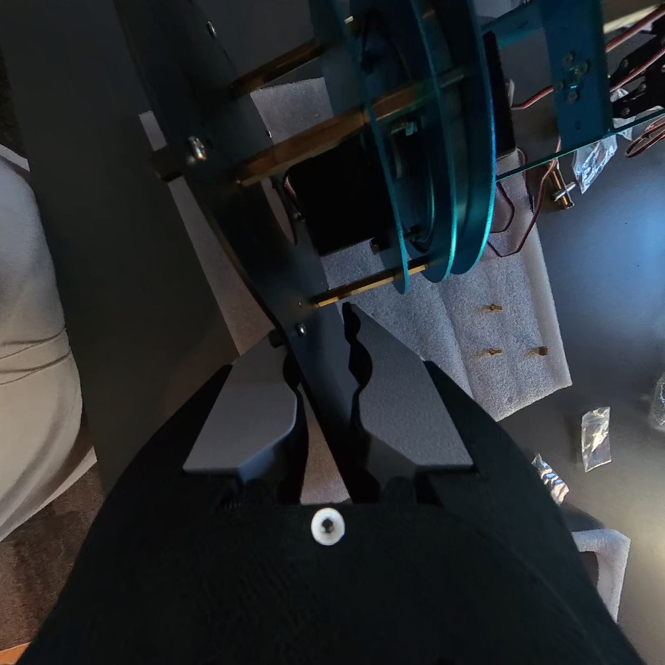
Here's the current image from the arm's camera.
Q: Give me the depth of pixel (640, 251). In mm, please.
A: That's 292 mm.
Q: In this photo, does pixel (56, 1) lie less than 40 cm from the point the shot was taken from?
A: Yes
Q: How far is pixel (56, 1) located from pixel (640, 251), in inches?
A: About 20.3 in apart.
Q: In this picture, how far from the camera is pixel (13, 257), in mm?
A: Its depth is about 152 mm.
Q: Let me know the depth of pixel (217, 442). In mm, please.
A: Its depth is about 69 mm.
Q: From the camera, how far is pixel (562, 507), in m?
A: The camera is 0.293 m from pixel (562, 507).
